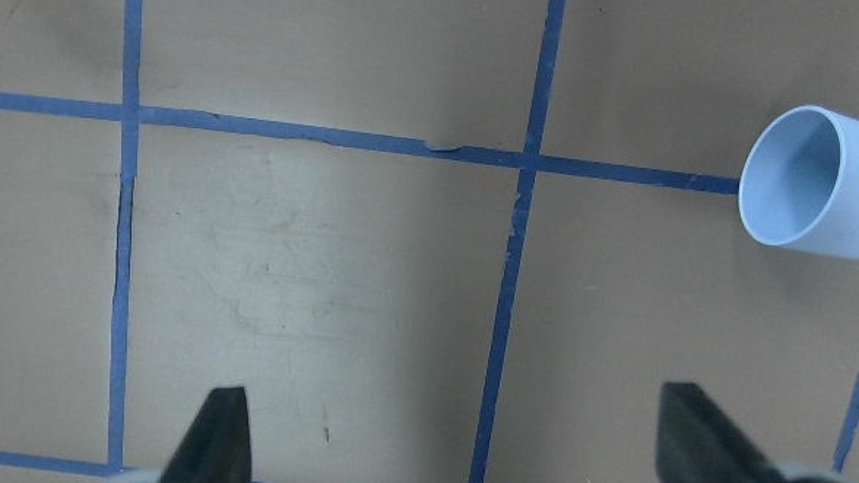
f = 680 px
- Measure the gap from the fingertips to the cup.
(A) 51.1 cm (B) 115.1 cm (C) 76.7 cm (D) 34.1 cm
- D
